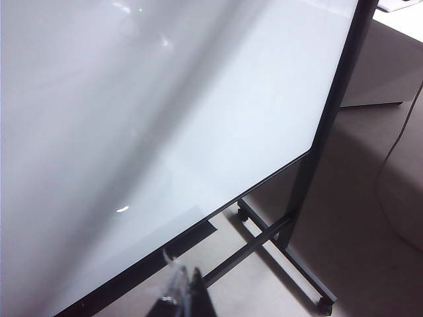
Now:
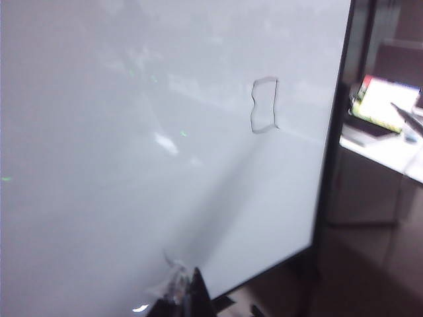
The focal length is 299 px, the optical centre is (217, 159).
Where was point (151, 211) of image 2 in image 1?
[66, 146]
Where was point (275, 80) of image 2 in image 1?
out of view
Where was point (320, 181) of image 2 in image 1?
[337, 70]
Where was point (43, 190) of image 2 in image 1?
out of view
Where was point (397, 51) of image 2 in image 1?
out of view
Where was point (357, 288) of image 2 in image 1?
[349, 176]
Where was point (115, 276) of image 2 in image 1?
[35, 239]
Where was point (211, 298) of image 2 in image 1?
[190, 227]
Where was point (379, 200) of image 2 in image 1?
[385, 80]
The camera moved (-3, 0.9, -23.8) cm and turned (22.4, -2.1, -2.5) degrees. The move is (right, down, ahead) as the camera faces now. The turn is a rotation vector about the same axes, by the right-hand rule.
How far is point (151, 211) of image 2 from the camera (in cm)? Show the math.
In image 1: (66, 146)
Lens distortion: small
Without the rotation = (66, 146) rotated by (-22.4, 2.1, 2.5) degrees = (70, 260)
Parallax in x = 70 - 151 = -81 px
Pixels from centre = 70 - 217 = -147 px
Depth = (focal length · move right - pixels from centre · move ahead) / parallax = (299 · (-3) - (-147) · (-23.8)) / (-81) = (-897 - 3498.6) / (-81) = -4395.6 / (-81) = 54.3 cm
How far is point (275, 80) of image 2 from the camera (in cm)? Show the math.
In image 1: out of view, so can't triangulate
Depth ≈ 58.5 cm
